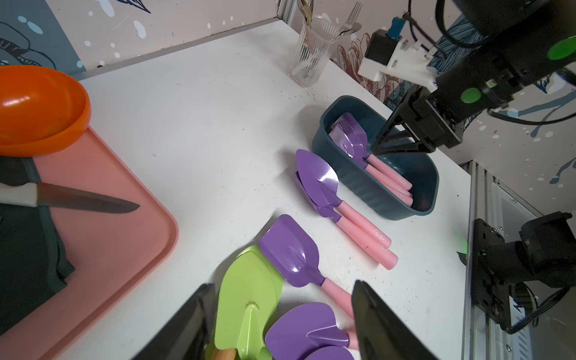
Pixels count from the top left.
If the gripper were to line up with the orange bowl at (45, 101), would it shift left or right?
left
Please report the left/right offset of the pink tray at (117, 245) from the gripper.
left 7.5 in
The knife sideways from the fingers: how far?
left 9.3 in
Tool tip moves 8 in along its heading. Still short of the purple shovel at (289, 246) afterwards? Yes or no?
no
Tell me how much farther the gripper must advance to line up with the orange bowl.
7.8 in
